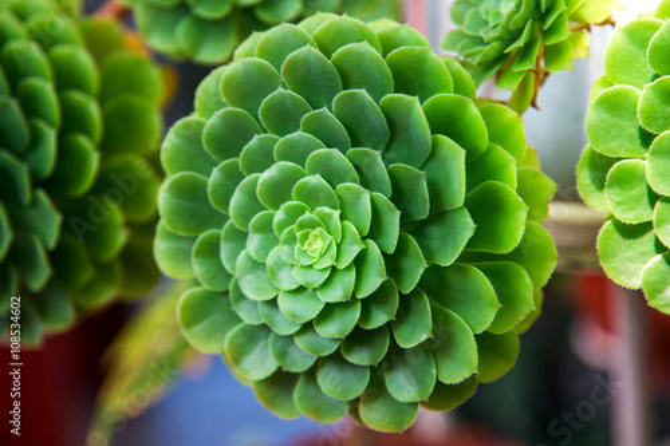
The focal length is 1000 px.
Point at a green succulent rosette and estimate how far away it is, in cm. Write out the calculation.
Pixel: (351, 224)
Opposite edges: (247, 43), (460, 401)
Size in pixels = √((460 − 247)² + (401 − 43)²) = 417 px
Physical size ≈ 14.5 cm
Distance from the camera = focal length × physical size ÷ size in pixels = 1000 × 14.5 ÷ 417 = 34.8 cm
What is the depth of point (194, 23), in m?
0.446
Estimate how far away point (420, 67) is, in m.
0.345
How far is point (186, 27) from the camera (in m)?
0.444
